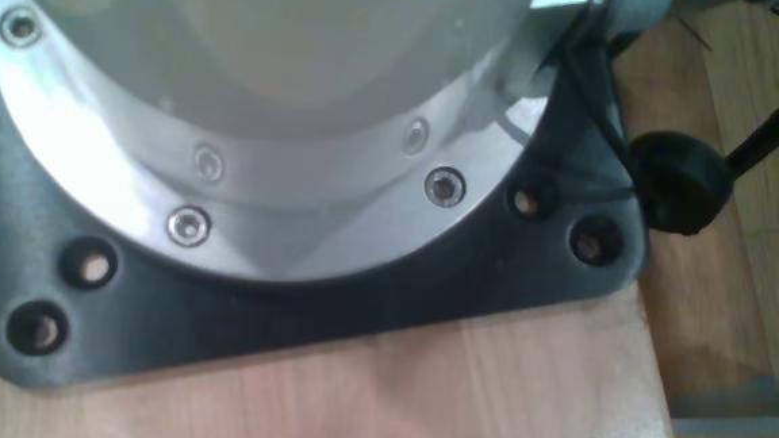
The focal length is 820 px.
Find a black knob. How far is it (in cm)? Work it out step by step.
Position in the image: (679, 184)
Edges: (676, 133), (696, 233)
Size in pixels = sqrt((696 - 676)^2 + (233 - 133)^2) = 102 px
True size ≈ 2.4 cm
Depth = focal length * true size / size in pixels = 820 * 2.4 / 102 = 19.3 cm
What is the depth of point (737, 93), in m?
1.075
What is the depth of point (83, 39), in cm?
8.9
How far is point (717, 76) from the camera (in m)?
1.076
